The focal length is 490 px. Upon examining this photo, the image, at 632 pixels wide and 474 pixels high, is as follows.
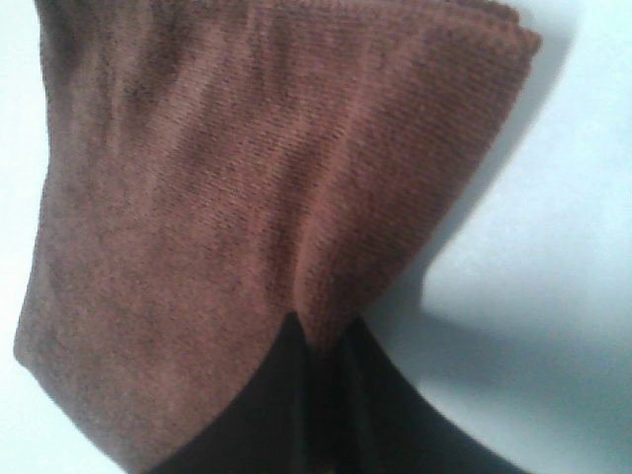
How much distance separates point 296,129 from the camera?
0.123m

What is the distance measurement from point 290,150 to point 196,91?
0.039 m

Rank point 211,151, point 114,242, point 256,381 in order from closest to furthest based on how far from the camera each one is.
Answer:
point 256,381 < point 211,151 < point 114,242

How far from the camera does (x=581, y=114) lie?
0.089 meters

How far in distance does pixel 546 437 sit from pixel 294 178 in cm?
7.7

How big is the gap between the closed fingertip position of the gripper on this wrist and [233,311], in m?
0.031

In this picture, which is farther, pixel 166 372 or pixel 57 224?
pixel 57 224

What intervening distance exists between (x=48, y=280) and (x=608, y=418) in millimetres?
188

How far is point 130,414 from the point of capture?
0.543ft

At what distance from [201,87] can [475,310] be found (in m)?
0.095

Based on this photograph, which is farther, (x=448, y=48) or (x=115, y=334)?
(x=115, y=334)

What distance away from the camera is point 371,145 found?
102mm

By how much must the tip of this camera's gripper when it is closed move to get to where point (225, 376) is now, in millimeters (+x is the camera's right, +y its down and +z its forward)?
(-26, 14, 21)

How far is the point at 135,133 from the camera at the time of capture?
0.522 feet

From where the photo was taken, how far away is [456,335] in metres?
0.104

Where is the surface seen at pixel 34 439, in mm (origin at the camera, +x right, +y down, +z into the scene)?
(-123, 96, 217)

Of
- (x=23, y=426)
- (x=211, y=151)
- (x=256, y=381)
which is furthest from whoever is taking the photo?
(x=23, y=426)

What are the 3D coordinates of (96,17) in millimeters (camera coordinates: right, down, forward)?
(-72, -66, 163)

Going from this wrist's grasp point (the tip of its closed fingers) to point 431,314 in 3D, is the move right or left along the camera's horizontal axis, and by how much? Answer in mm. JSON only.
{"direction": "right", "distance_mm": 25}

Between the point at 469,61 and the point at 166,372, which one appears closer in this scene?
the point at 469,61

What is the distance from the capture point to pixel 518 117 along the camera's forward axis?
0.094 meters

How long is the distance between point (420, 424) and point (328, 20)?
87 mm

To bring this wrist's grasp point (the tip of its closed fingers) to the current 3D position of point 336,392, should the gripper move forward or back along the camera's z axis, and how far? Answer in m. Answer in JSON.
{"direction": "back", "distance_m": 0.019}

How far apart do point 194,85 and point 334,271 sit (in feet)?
0.238

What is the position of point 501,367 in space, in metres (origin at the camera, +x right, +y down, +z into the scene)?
(0.037, 0.029, 0.098)

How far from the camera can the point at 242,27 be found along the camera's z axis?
131 mm

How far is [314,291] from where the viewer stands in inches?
4.32
